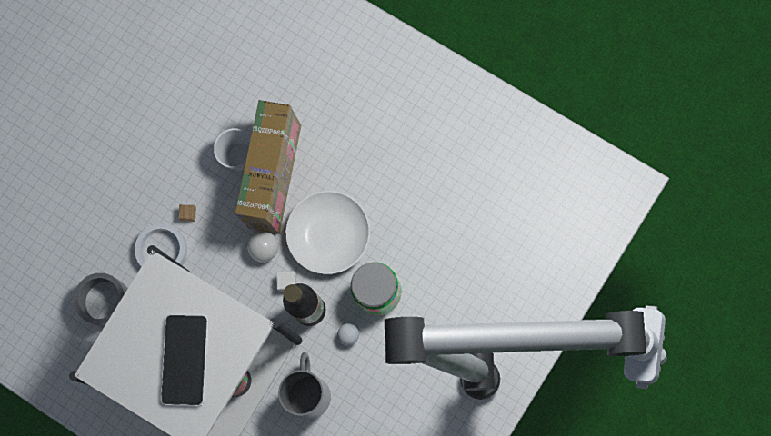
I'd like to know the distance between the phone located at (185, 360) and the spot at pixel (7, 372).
0.49 m
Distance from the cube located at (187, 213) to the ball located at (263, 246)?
0.17 m
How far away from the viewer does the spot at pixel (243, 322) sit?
2.56 m
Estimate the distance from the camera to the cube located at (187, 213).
2.86 m
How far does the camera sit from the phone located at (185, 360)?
2.55 m
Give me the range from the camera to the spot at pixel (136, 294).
2.58 m
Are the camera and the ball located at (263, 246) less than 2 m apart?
no
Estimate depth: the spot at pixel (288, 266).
2.85 m
